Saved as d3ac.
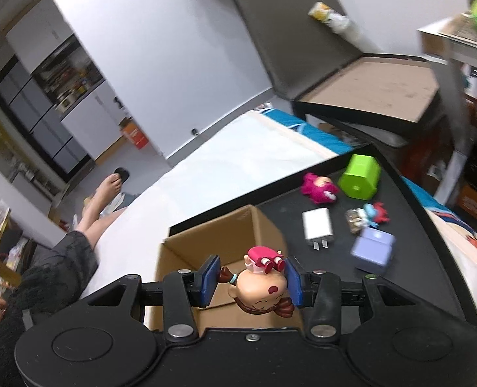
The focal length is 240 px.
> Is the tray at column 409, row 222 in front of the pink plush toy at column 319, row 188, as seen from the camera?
Yes.
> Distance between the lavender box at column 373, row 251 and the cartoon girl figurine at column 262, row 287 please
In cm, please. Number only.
19.0
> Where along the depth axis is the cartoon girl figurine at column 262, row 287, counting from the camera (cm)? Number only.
11.8
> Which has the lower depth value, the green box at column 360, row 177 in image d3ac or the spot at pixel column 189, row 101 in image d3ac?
green box at column 360, row 177 in image d3ac
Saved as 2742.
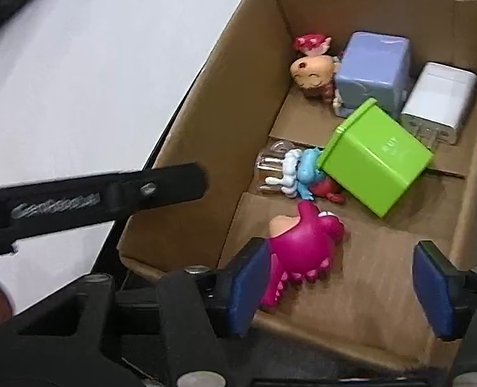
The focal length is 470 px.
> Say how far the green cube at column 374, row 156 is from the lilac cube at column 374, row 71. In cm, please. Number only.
6.1
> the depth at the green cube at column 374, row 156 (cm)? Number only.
23.7
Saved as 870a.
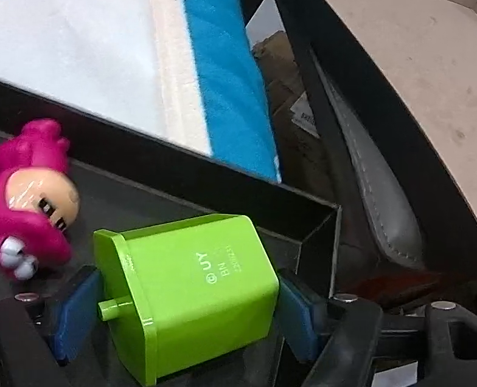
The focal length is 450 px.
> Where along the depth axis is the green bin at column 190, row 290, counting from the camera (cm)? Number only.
12.1
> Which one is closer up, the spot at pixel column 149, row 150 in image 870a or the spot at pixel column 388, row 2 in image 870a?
spot at pixel column 149, row 150 in image 870a
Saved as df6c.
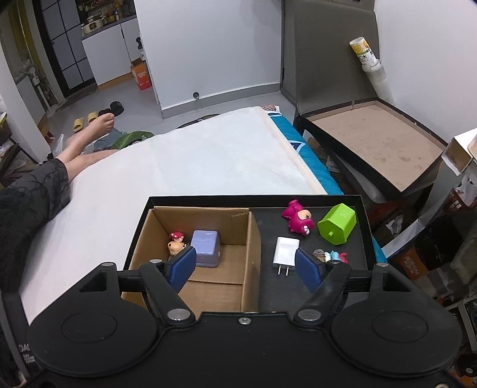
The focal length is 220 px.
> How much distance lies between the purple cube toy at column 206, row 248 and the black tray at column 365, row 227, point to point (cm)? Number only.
26.9
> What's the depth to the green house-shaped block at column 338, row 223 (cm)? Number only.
32.2
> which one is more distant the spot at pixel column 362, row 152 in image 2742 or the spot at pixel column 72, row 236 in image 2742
spot at pixel column 72, row 236 in image 2742
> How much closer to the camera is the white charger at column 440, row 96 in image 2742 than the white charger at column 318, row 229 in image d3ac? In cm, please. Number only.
5.8
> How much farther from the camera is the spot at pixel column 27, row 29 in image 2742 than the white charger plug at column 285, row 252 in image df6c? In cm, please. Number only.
21.8
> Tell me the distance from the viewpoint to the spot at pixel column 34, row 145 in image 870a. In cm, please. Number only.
16.1
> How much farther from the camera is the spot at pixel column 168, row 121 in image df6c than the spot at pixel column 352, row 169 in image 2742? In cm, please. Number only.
117.2
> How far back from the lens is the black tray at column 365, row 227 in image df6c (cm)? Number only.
34.5
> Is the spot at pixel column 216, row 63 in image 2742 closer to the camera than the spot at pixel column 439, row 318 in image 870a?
No.
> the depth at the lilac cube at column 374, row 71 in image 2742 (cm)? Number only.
26.4
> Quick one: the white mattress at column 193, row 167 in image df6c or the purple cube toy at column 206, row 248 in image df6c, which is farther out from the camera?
white mattress
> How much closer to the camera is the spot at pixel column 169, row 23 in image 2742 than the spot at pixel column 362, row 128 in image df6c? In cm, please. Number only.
14.8
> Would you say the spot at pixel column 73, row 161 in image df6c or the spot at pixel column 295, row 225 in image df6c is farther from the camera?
spot at pixel column 73, row 161 in image df6c
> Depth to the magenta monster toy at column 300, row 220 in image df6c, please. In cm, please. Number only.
35.2
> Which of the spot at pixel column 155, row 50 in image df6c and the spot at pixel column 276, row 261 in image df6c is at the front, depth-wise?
spot at pixel column 276, row 261 in image df6c
